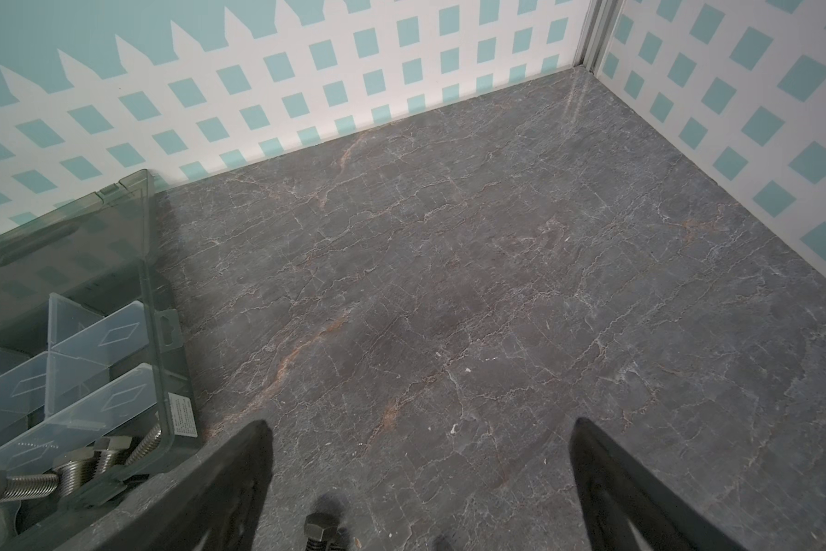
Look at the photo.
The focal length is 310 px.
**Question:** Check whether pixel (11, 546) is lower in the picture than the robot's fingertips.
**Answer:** Yes

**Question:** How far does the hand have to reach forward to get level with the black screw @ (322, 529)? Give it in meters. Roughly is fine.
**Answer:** 0.05 meters

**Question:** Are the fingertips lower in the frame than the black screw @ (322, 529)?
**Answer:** No

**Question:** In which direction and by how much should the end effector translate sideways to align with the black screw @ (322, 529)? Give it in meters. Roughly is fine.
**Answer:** Left: 0.07 meters

